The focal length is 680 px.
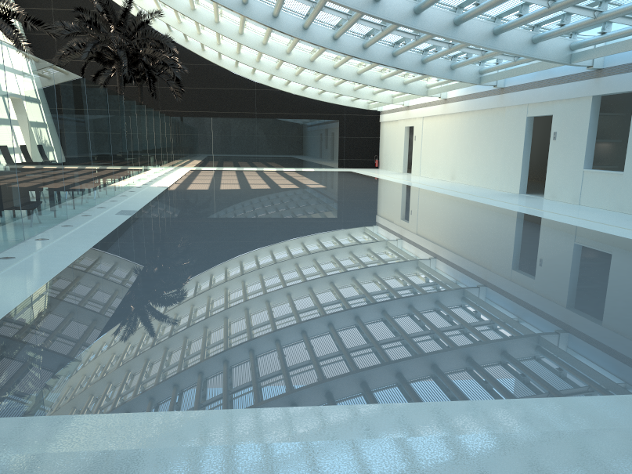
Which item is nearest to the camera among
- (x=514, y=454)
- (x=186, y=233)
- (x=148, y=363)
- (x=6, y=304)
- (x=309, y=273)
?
(x=514, y=454)

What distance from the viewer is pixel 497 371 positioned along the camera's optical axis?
455cm

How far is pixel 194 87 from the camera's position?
132 feet

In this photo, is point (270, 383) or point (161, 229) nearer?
point (270, 383)

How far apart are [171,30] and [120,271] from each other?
33013 millimetres

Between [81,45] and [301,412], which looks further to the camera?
[81,45]

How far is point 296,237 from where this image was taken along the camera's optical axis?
11.3 metres

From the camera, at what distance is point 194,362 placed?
4.69m

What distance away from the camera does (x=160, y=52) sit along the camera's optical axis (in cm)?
2755

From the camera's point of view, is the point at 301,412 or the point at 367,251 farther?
the point at 367,251

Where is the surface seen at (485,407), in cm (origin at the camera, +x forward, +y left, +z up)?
(388, -100, -98)

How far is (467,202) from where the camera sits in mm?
18732

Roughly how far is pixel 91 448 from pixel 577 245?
30.1 feet

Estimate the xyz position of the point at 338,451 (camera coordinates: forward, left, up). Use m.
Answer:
(3.18, -0.11, -1.03)

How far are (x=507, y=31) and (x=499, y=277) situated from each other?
10387 mm

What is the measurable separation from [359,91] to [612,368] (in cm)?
3104

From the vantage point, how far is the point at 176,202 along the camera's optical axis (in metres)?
17.4

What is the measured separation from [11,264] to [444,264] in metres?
5.30

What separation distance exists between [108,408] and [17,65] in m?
8.04

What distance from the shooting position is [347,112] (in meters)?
41.3

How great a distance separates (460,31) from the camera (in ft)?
54.5

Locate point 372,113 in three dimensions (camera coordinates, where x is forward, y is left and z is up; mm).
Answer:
(41530, -3290, 7034)

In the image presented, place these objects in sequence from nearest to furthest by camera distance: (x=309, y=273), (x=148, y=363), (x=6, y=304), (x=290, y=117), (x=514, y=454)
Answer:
(x=514, y=454), (x=148, y=363), (x=6, y=304), (x=309, y=273), (x=290, y=117)
